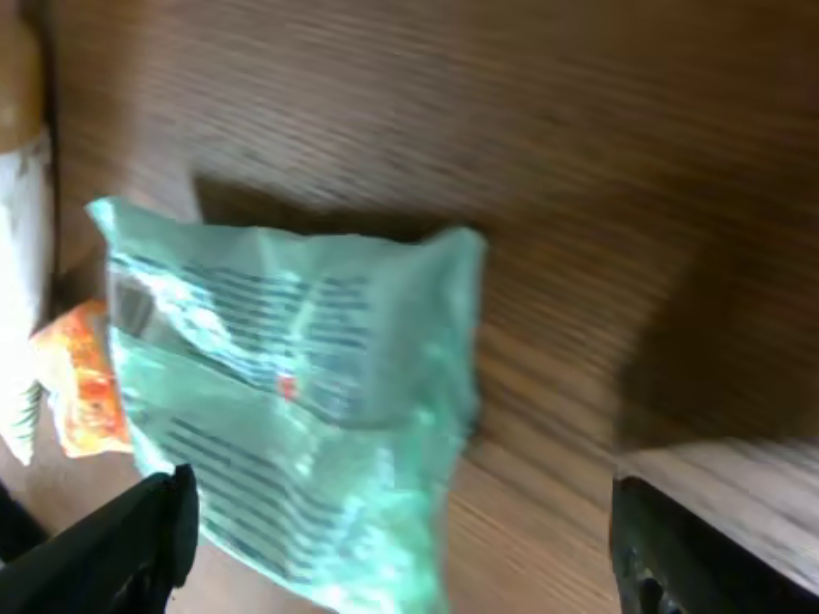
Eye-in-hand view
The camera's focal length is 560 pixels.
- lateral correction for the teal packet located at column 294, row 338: left
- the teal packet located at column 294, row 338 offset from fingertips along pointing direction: 31 mm
